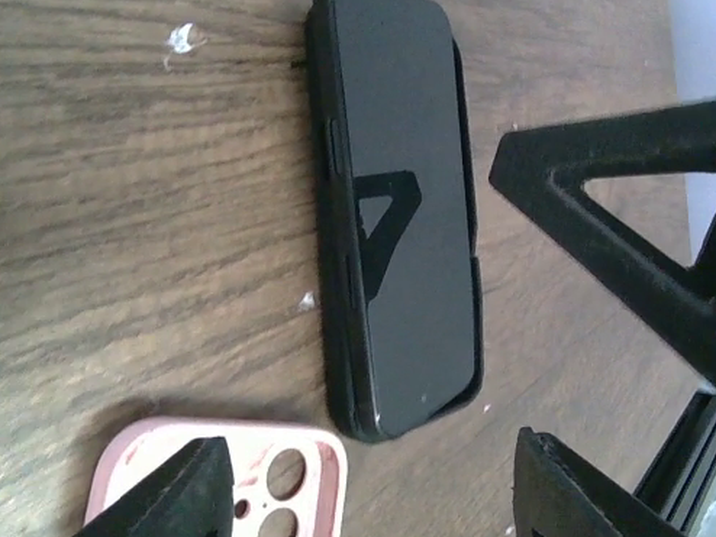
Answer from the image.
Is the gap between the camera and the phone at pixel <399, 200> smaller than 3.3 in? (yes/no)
No.
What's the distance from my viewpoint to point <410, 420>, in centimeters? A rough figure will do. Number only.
20
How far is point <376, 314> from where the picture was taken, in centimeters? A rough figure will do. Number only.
18
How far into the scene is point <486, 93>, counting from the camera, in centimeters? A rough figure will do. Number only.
26
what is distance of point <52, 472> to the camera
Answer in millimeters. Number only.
132
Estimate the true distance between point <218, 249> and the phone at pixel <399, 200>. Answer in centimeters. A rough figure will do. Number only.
6
